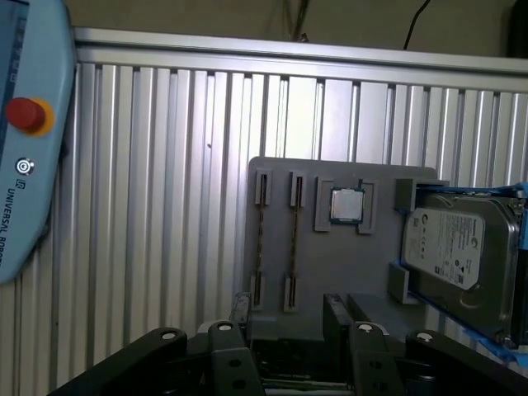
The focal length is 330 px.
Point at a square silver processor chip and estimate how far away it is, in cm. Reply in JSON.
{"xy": [347, 200], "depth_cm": 33.9}
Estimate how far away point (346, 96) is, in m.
0.35
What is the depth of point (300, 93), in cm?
35.1
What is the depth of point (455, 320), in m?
0.26
